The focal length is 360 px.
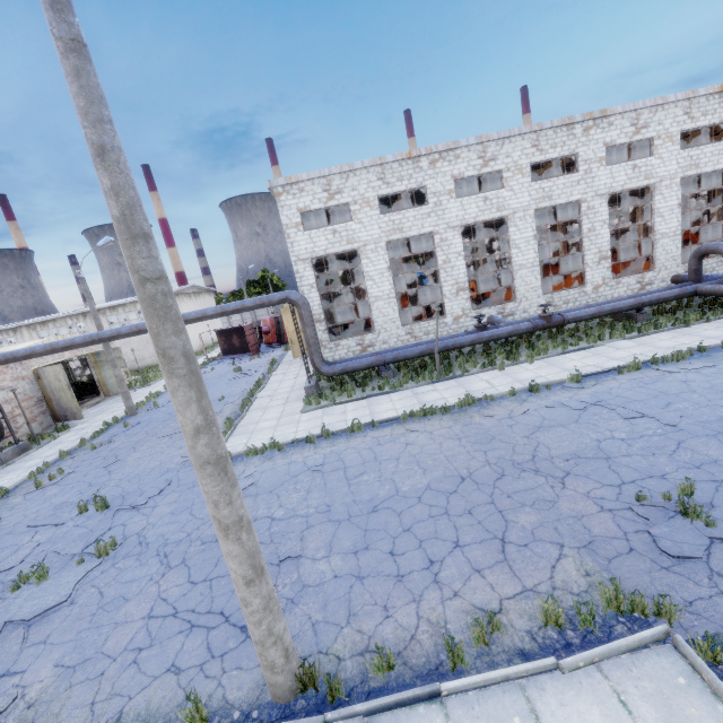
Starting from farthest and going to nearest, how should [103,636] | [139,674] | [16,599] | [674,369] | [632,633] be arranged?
1. [674,369]
2. [16,599]
3. [103,636]
4. [139,674]
5. [632,633]

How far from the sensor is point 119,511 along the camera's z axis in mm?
11070

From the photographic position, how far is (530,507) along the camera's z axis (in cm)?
751

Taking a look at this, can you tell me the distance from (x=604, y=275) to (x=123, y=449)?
28.3 metres

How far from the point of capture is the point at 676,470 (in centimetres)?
766

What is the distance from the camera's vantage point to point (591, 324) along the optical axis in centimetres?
1934

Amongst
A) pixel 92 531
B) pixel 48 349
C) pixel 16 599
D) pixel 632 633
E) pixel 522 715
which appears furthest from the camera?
pixel 48 349

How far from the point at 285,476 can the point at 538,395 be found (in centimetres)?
900

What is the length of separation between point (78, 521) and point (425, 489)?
34.6ft

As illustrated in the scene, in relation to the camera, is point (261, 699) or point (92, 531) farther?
point (92, 531)

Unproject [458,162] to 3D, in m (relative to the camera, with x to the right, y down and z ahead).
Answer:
(5.48, -11.32, 20.52)

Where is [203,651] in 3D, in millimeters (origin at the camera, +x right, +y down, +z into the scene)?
(-2582, 4747, 5922)

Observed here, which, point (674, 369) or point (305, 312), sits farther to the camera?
point (305, 312)

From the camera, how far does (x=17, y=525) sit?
11547 millimetres

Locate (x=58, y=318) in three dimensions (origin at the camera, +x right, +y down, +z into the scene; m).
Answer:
(-34.40, -4.93, 41.00)

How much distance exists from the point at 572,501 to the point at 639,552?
1.52 metres

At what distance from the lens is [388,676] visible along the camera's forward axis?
497 cm

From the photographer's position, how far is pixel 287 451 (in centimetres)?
1267

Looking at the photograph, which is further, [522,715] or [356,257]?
[356,257]

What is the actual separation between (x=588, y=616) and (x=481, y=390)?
9830 mm

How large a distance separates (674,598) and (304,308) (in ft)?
50.4

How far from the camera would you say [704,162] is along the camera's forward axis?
2141cm

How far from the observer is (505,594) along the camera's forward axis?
576 cm
